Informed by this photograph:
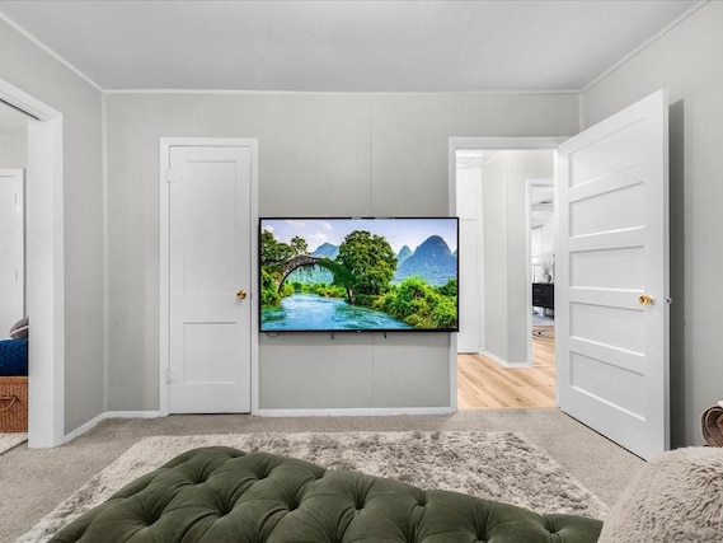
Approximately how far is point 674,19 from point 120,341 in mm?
4395

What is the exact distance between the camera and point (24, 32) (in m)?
2.31

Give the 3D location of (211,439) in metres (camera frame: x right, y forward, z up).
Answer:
(-1.03, 2.62, -1.15)

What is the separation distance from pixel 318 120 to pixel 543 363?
13.5 ft

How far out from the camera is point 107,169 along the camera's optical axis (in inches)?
121

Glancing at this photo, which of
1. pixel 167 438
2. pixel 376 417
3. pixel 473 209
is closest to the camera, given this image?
pixel 167 438

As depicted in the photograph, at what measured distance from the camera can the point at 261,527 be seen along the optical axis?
931 mm

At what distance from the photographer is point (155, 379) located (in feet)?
10.1

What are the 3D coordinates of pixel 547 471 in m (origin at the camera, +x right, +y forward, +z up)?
(1.05, 2.25, -1.13)

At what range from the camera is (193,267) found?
310 cm

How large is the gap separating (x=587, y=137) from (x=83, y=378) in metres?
4.15

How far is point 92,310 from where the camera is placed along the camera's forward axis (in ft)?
9.58

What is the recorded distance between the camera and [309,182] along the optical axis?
3.18 meters

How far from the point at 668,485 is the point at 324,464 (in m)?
2.02

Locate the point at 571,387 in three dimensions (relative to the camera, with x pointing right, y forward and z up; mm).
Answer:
(1666, 3174, -924)

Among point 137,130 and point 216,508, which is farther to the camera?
point 137,130

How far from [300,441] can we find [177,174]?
89.4 inches

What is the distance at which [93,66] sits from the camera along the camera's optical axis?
2730mm

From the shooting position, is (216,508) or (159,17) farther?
(159,17)

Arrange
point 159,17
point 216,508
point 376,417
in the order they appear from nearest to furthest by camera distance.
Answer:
point 216,508 < point 159,17 < point 376,417

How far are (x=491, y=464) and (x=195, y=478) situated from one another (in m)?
1.78

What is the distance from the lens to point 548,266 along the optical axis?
1045 cm

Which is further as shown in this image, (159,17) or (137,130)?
(137,130)
